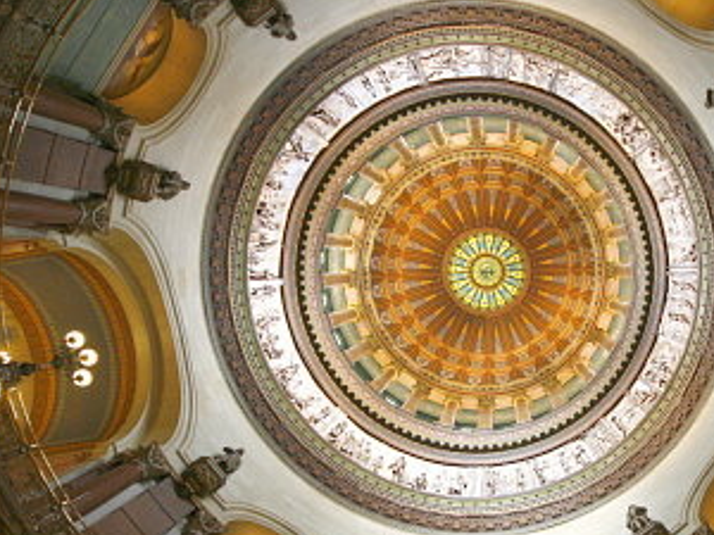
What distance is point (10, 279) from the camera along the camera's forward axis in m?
15.8

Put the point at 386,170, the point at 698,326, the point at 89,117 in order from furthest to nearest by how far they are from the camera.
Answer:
the point at 386,170
the point at 698,326
the point at 89,117

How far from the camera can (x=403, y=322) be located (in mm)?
22082

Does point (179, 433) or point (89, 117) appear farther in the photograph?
point (179, 433)

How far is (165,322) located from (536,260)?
9.99 m

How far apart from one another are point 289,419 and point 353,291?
4463 mm

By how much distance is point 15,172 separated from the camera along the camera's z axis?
1275 centimetres

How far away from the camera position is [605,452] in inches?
671

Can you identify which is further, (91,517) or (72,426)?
(72,426)

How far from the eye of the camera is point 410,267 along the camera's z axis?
22.2 metres

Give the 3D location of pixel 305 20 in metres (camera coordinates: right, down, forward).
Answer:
(-0.86, -4.48, 15.66)

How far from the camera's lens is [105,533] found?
13970mm

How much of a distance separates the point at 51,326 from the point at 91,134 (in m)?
4.48

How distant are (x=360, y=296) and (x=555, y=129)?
6.58 meters

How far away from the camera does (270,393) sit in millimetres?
17867

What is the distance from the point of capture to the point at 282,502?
1699 centimetres

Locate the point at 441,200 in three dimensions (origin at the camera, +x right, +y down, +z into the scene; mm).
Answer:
(2272, -1755, 21833)

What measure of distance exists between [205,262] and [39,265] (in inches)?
116

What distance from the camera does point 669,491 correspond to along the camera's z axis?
51.5 feet

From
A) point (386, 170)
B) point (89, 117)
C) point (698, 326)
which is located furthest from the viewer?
point (386, 170)

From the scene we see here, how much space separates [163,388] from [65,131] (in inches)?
217

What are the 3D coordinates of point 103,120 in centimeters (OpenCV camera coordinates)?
(-384, -226, 1380)

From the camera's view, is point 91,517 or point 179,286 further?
point 179,286
